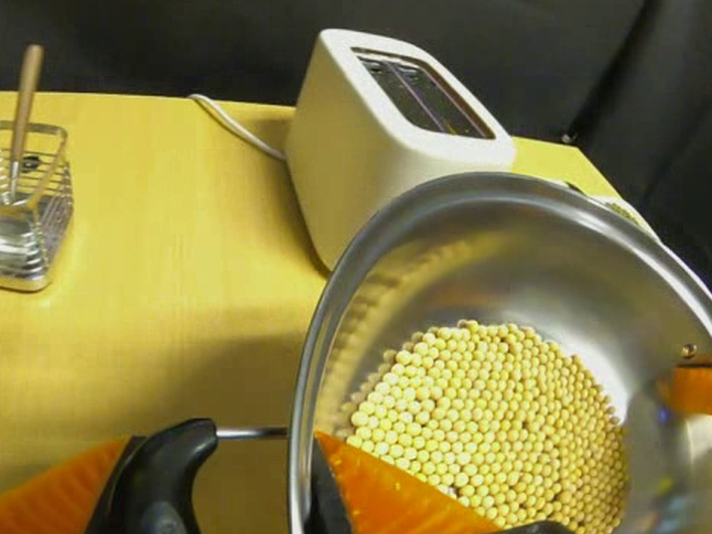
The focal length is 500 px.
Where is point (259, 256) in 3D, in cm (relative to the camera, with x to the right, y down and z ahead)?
(-8.5, -1.0, 43.2)

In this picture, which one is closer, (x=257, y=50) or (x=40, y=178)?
(x=40, y=178)

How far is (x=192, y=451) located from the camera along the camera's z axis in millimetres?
113

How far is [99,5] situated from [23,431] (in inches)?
22.67

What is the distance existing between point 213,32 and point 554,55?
0.651 m

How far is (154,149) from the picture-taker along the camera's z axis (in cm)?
47.9

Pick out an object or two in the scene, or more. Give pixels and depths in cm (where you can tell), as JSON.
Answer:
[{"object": "wire basket", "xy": [8, 203]}, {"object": "steel pot", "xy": [540, 271], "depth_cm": 24.6}]

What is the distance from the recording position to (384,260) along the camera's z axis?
177 mm

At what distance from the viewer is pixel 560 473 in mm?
199

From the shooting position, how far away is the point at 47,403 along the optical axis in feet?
0.865

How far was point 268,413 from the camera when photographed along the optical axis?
0.333 m

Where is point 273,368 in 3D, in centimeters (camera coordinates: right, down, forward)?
(-5.9, 8.7, 36.0)

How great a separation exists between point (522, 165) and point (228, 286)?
1.595 ft

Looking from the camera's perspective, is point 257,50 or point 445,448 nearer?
point 445,448

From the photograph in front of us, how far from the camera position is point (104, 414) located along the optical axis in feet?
0.915

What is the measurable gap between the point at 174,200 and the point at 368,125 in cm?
20.8

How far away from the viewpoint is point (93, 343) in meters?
0.312

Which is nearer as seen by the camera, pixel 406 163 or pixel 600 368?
pixel 600 368
